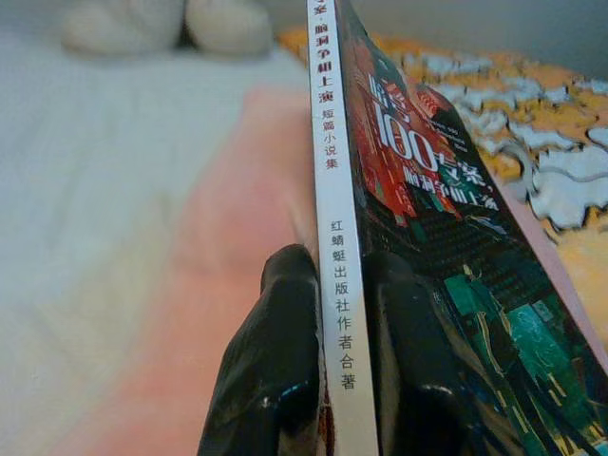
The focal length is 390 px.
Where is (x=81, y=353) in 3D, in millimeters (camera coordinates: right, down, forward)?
(-148, 83, 255)

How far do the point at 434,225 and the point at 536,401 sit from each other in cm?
7.0

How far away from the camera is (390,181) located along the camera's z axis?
0.145 metres

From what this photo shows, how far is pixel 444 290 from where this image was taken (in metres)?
0.138

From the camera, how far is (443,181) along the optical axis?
178 mm

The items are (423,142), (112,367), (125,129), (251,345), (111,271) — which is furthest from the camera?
(125,129)

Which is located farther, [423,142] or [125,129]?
[125,129]

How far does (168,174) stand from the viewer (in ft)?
1.444

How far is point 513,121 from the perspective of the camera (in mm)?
665

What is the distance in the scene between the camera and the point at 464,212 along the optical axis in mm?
173

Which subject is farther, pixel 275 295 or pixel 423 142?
pixel 423 142

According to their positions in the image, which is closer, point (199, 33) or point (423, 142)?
point (423, 142)

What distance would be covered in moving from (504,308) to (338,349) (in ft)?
0.344

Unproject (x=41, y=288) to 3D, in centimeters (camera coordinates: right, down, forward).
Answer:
(-19.9, 4.5, 29.1)

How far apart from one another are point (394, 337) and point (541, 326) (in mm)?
120

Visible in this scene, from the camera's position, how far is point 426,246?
14.5 centimetres

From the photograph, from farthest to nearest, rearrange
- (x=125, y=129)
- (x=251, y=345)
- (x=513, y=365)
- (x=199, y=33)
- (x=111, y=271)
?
(x=199, y=33)
(x=125, y=129)
(x=111, y=271)
(x=513, y=365)
(x=251, y=345)

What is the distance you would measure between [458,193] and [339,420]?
137mm

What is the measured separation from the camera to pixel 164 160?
46.7 centimetres

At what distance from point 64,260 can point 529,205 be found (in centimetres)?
46.5

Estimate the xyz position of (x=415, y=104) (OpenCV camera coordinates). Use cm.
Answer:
(5.6, -6.4, 20.1)

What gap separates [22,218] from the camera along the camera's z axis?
1.165 ft
